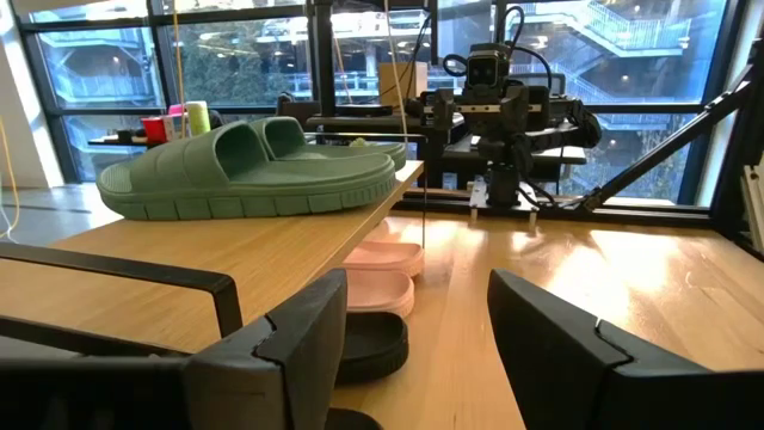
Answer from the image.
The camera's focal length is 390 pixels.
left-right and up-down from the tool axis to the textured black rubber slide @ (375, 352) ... left: 2.0 cm, down: 17.4 cm
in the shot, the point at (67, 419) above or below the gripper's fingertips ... below
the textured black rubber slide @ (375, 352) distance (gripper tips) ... 25.5 cm
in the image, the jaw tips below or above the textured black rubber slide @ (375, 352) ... above
